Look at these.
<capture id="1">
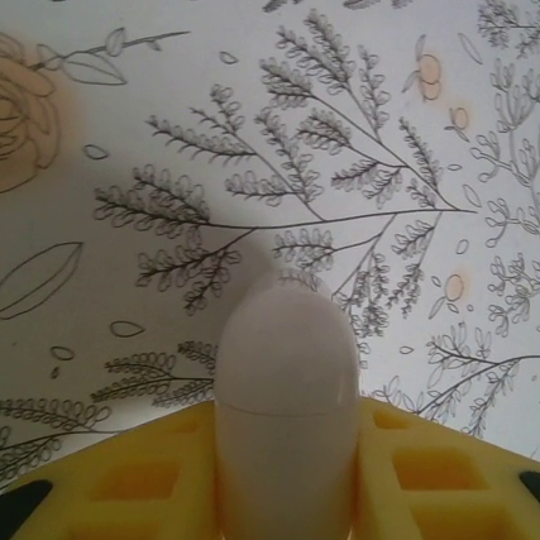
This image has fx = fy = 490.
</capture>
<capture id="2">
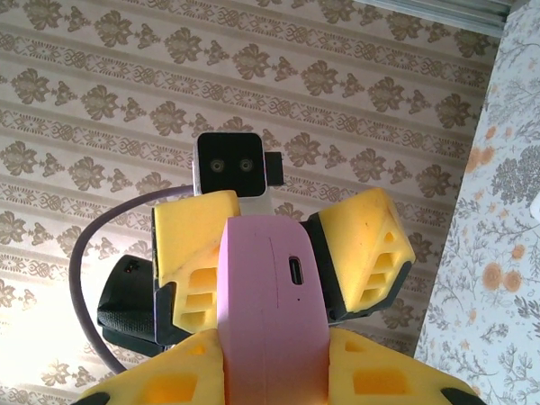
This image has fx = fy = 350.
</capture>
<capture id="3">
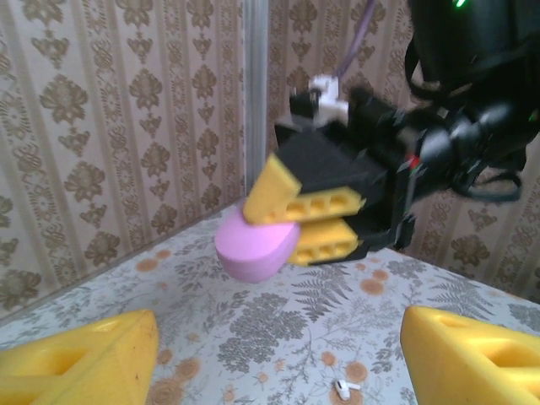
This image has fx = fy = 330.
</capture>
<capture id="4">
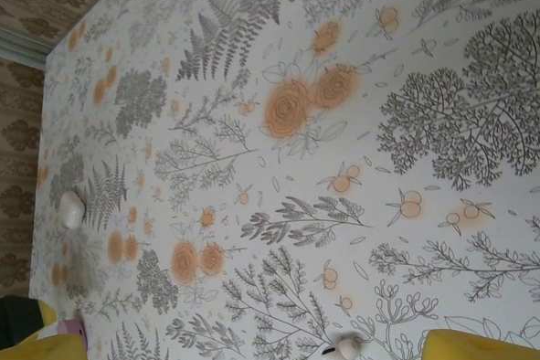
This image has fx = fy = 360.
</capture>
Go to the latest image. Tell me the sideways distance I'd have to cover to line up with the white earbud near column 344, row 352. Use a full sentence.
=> Lining my fingers up with the white earbud near column 344, row 352 takes a sideways move of 5.6 centimeters to the right.
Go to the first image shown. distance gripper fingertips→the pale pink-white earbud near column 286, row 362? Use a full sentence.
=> From the end effector fingertips to the pale pink-white earbud near column 286, row 362 it is 3.3 centimeters.
